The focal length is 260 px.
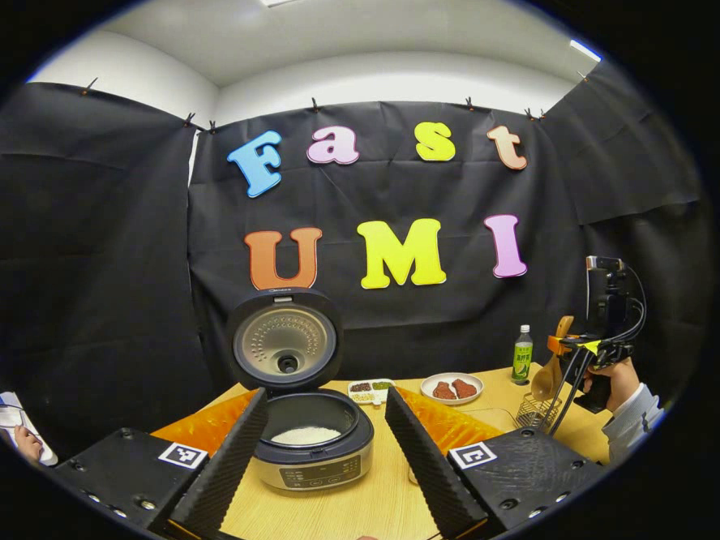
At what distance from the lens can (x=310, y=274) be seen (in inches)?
40.57

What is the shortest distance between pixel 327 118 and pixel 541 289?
1314 millimetres

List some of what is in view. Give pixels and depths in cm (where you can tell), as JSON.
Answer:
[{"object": "green bottle", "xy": [521, 356], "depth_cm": 65.7}, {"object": "rice cooker", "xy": [313, 452], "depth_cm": 27.0}, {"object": "small divided tray", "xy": [369, 390], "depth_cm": 74.9}, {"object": "wire chopstick holder", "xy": [537, 411]}]

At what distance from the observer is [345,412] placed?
420 mm

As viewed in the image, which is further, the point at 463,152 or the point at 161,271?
the point at 463,152

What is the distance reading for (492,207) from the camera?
1011mm

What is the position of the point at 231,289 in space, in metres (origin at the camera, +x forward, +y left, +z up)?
(0.973, 0.530, -0.086)

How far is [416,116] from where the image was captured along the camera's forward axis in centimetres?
102.2

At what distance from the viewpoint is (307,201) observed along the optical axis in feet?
3.440

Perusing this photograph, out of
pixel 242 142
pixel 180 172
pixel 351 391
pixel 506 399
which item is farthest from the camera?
pixel 242 142

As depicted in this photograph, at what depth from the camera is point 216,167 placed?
1.013 m

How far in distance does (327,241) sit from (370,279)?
0.809 ft

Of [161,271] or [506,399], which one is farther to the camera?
[161,271]

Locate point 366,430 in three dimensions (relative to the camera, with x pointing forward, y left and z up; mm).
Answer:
(332, -18, -283)

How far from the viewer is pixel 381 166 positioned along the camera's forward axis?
103.2 cm

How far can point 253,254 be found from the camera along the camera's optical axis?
100.8 cm

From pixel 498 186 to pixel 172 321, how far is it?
5.056ft

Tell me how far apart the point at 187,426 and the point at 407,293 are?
3.241 ft
